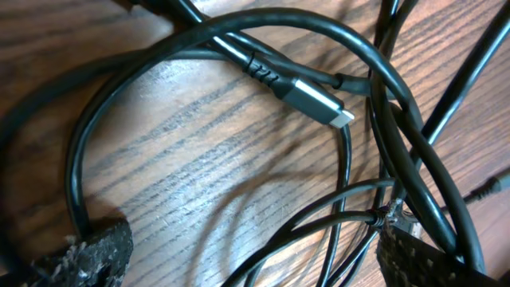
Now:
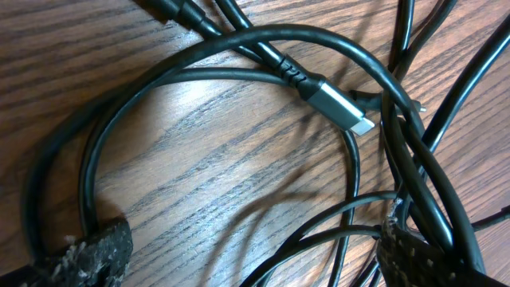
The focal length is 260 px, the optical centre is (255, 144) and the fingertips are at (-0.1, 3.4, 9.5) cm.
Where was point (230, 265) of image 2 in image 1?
[217, 252]
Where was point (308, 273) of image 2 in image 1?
[299, 257]
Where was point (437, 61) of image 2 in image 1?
[427, 24]
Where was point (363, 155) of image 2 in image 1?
[354, 135]
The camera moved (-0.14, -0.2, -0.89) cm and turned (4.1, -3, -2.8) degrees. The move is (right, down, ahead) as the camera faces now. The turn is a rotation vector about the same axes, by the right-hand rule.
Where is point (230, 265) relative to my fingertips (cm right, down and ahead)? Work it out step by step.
Match in image 1: (217, 252)
Lens distortion: small
Without the rotation = (217, 252) rotated by (-4.1, 3, 2.8) degrees = (224, 272)
Disparity in y = 272 - 265 = 7 px, too small to triangulate
Depth ≈ 12.2 cm
Right of the camera = (x - centre x) × depth / focal length = (230 - 255) × 12.2 / 260 = -1.2 cm
Down from the camera = (y - centre y) × depth / focal length = (265 - 144) × 12.2 / 260 = 5.7 cm
From the fingertips = (right, down, depth) - fingertips = (-1.2, 5.7, 12.2) - (-0.1, 3.4, 9.5) = (-1.1, 2.3, 2.7) cm
If I closed now, would that point be between the fingertips? no
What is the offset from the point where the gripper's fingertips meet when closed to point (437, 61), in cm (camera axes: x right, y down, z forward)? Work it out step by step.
Match in image 1: (427, 24)
Lens distortion: small, but the parallax is too slight for a reliable depth
Depth ≈ 13.7 cm
Right of the camera = (x - centre x) × depth / focal length = (437 - 255) × 13.7 / 260 = 9.6 cm
Down from the camera = (y - centre y) × depth / focal length = (61 - 144) × 13.7 / 260 = -4.4 cm
From the fingertips = (right, down, depth) - fingertips = (9.6, -4.4, 13.7) - (-0.1, 3.4, 9.5) = (9.7, -7.8, 4.2) cm
If I closed now, would that point be between the fingertips? no
